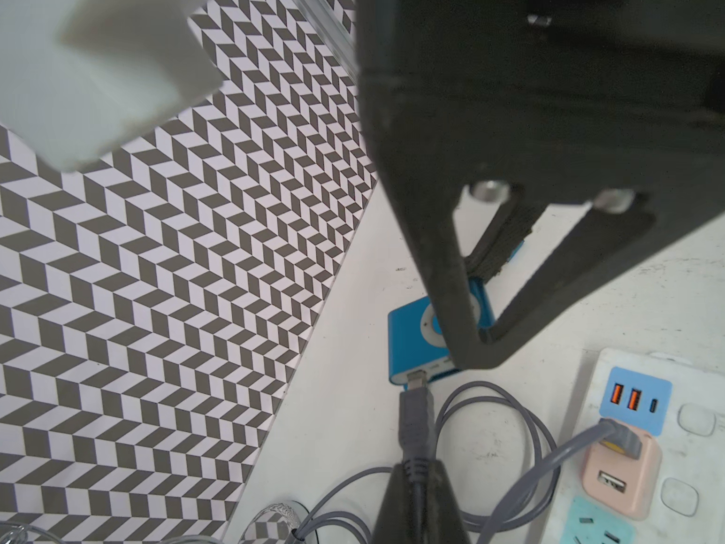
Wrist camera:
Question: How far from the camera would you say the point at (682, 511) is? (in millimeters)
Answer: 141 millimeters or so.

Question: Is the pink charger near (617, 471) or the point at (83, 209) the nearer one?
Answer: It looks like the pink charger near (617, 471) is nearer.

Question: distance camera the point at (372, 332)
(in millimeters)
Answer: I'd estimate 430 millimeters.

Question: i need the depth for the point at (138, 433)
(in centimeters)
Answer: Estimated at 42.1 centimeters.

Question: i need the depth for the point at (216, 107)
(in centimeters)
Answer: The camera is 49.2 centimeters from the point at (216, 107).

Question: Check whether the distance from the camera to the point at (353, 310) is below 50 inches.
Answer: Yes.

